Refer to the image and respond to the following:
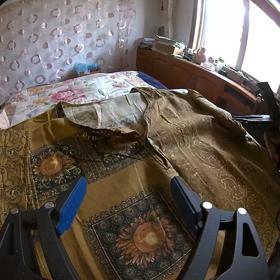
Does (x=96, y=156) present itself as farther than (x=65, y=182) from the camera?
Yes

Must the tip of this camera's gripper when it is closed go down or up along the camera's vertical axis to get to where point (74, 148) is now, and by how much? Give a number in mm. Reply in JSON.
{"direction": "up", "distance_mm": 27}

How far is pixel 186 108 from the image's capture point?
312 millimetres

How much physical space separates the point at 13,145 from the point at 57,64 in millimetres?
1852

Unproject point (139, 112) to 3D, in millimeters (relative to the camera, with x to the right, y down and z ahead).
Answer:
(0, -57, 273)

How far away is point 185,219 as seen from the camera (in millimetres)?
72

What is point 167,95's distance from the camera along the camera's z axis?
35.1 cm

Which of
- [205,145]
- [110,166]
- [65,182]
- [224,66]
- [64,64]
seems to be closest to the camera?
[65,182]

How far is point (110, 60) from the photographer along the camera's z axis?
175.5 cm

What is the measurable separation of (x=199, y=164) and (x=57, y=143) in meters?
0.224

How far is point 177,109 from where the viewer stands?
30.3 cm

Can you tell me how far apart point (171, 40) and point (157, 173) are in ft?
6.055

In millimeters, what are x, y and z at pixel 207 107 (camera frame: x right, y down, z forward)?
(176, -85, 308)

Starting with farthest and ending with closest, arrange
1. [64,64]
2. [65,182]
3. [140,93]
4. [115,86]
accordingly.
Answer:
[64,64] > [115,86] > [140,93] > [65,182]

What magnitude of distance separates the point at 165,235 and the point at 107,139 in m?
0.153

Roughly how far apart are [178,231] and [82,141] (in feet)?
0.592

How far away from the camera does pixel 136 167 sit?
0.171 metres

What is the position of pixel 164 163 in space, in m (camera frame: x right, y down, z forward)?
(0.033, 0.030, 0.173)

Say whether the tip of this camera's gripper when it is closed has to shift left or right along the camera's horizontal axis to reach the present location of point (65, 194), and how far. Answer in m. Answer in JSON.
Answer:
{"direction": "left", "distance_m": 0.039}

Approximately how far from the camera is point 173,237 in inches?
4.38

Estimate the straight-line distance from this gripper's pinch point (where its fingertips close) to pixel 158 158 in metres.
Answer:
0.062

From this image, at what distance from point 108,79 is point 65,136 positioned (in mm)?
1110

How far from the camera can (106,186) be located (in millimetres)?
147

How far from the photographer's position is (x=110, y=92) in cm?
93.1

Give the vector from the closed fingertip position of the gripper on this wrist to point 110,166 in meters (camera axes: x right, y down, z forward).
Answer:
(-0.026, -0.005, 0.039)

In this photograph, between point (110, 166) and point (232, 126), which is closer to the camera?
point (110, 166)

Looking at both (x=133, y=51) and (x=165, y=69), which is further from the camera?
(x=133, y=51)
